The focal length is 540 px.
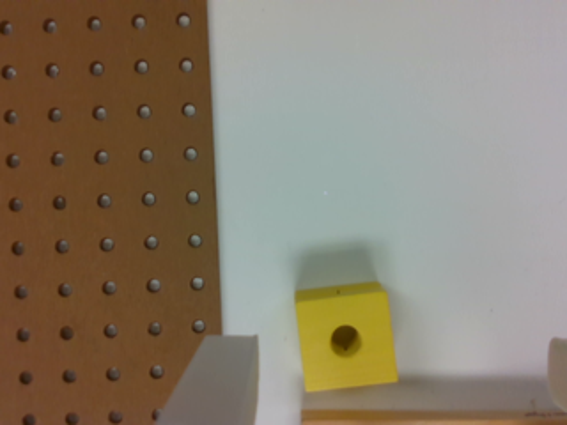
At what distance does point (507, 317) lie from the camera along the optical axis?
31.8cm

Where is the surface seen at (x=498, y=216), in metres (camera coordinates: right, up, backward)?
(0.124, -0.003, -0.316)

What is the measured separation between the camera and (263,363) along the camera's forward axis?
1.051 ft

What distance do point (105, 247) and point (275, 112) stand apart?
4.94 inches

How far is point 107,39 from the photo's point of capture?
1.021ft

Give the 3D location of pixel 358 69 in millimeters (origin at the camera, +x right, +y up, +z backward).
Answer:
(43, 81, -314)

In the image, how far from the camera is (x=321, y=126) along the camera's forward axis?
0.315m

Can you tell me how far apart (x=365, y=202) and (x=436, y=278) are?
0.061 meters

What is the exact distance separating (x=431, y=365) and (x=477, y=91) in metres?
0.161

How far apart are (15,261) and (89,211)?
0.170ft

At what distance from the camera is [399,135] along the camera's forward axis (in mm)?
315

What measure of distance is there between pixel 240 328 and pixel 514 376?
0.162 m

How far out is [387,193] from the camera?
0.316 m

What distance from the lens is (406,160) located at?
12.42 inches

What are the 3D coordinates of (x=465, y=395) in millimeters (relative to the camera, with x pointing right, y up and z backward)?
(105, -108, -320)

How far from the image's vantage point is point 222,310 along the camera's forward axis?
320 mm

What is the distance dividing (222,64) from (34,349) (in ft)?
0.649

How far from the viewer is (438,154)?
1.034 feet
